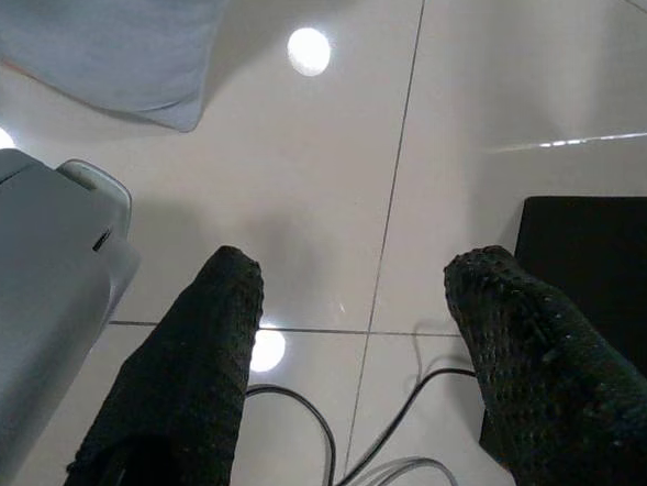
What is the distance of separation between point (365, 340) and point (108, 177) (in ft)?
1.46

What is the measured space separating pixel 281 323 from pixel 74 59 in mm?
345

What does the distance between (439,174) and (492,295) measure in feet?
1.83

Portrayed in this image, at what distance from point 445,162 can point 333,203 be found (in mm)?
184

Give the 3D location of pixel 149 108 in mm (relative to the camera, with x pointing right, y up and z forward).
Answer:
(-150, 116, 382)

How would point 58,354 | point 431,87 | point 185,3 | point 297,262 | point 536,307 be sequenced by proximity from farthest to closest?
point 431,87
point 297,262
point 185,3
point 58,354
point 536,307

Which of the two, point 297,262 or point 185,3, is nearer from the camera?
point 185,3

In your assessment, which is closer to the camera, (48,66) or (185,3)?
(185,3)

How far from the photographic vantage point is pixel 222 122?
464 mm

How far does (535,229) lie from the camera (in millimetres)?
671

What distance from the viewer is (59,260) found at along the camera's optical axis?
0.461 ft

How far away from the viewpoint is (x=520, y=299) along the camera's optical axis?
0.07 meters

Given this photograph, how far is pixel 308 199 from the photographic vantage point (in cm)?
52.8

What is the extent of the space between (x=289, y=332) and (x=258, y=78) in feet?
0.97

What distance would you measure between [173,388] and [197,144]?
0.42m

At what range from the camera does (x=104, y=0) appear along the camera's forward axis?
27.2 centimetres

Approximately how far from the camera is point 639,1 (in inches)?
30.58

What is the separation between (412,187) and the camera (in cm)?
59.7

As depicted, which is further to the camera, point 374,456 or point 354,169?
point 374,456

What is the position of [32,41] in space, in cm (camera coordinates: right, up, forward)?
(-20.1, 13.9, 30.5)

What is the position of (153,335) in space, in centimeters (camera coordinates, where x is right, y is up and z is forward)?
(-2.6, -1.4, 6.9)

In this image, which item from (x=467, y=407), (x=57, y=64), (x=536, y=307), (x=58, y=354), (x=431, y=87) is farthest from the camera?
(x=467, y=407)

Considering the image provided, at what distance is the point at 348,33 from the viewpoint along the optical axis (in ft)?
1.75
